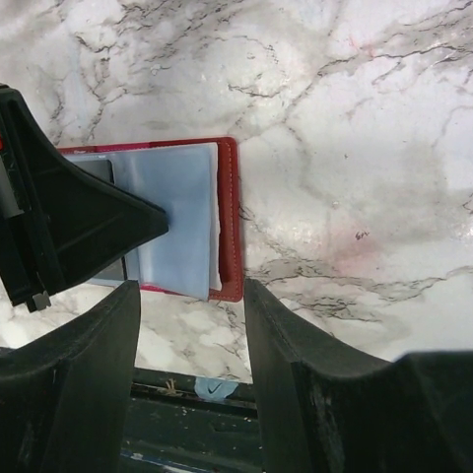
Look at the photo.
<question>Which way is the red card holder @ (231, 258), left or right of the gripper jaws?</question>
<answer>right</answer>
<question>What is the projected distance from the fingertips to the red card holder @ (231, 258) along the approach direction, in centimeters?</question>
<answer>around 6 cm</answer>
